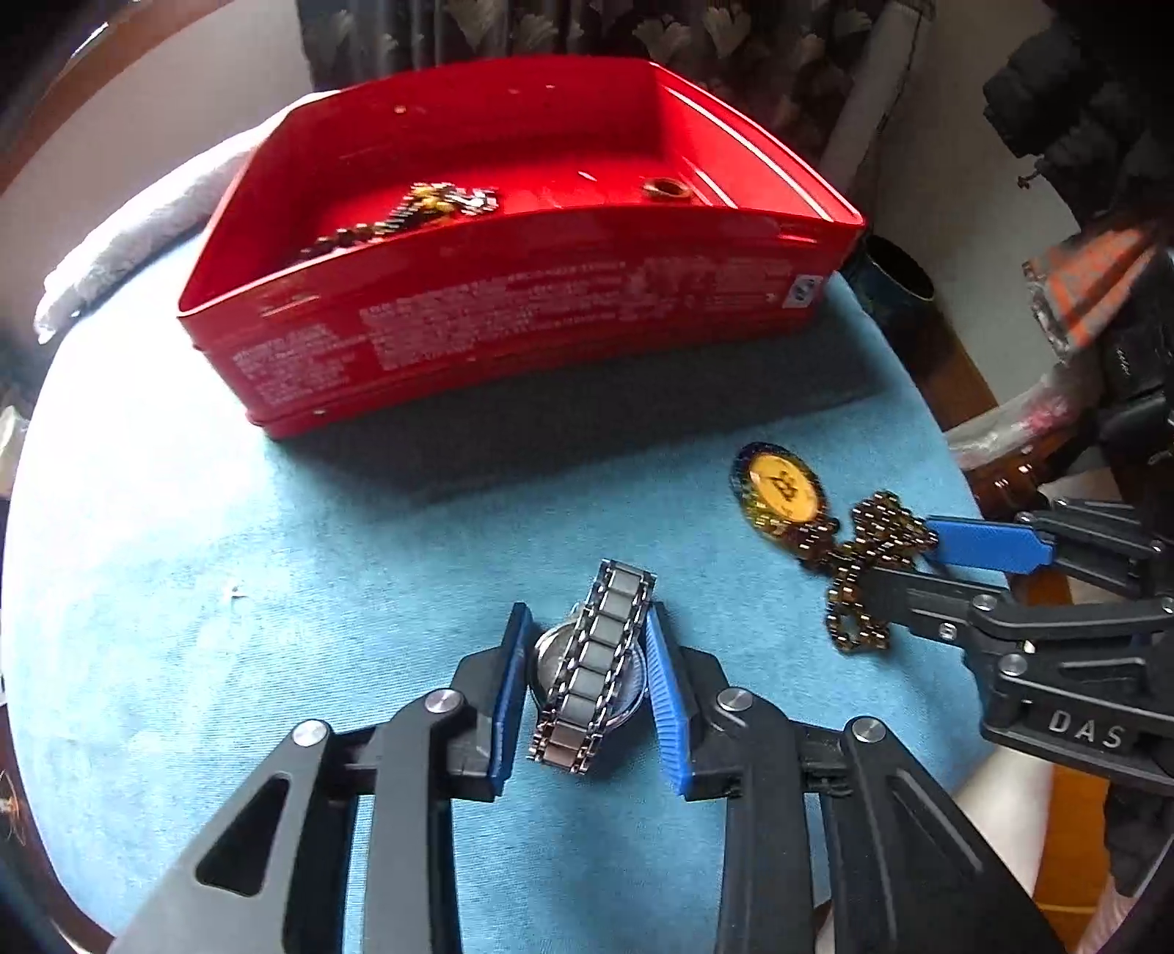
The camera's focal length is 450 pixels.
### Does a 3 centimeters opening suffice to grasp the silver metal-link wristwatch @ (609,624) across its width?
yes

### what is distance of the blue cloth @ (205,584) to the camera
11.5 centimeters

